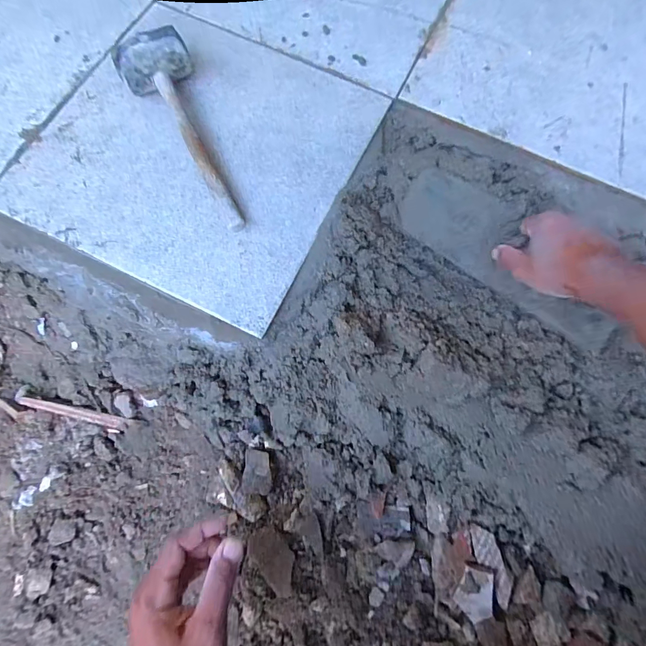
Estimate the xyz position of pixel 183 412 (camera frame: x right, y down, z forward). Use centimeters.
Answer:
(-17.7, 11.3, 50.4)

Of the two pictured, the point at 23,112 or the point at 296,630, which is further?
the point at 23,112

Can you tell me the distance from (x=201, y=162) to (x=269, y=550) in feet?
1.536

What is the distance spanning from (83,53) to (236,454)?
0.613 m

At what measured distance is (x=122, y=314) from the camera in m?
0.470

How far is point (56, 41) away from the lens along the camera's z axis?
0.575m

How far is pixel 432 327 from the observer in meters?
0.463

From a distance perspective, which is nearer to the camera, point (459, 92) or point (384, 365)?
point (384, 365)

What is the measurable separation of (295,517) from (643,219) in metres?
0.601

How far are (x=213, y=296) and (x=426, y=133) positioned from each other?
382 millimetres

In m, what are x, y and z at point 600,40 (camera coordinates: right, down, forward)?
(0.434, -0.443, 0.621)

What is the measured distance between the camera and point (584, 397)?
0.472 meters

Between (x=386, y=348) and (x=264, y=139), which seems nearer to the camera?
(x=386, y=348)

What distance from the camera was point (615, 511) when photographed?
434mm

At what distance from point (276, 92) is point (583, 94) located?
1.479ft

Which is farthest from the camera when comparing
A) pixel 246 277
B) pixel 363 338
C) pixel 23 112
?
pixel 23 112

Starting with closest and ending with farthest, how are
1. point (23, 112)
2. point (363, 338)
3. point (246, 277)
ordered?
point (363, 338) < point (246, 277) < point (23, 112)

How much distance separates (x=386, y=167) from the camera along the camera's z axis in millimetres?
533

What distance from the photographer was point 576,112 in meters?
0.574

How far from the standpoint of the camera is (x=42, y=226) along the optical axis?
1.602ft

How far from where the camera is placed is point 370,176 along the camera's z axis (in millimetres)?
529

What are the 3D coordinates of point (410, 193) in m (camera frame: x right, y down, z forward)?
(0.114, -0.170, 0.519)

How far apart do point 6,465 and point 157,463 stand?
0.187 metres
